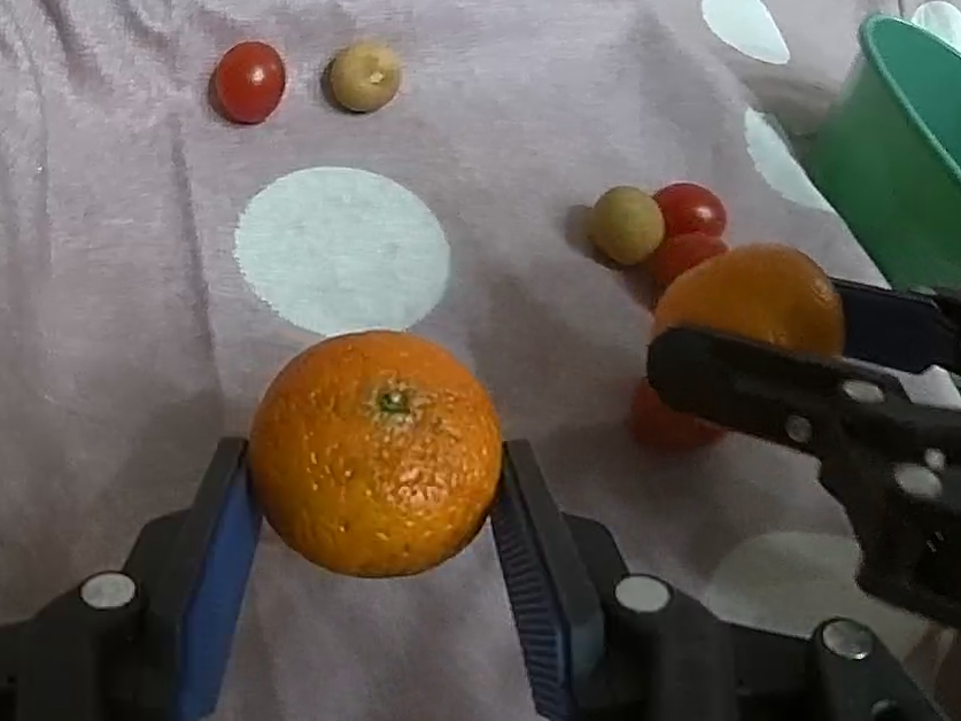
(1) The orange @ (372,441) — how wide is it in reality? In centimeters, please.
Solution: 3.8
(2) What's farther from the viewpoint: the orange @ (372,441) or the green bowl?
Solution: green bowl
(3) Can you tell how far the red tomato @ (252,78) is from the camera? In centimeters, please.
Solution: 23.8
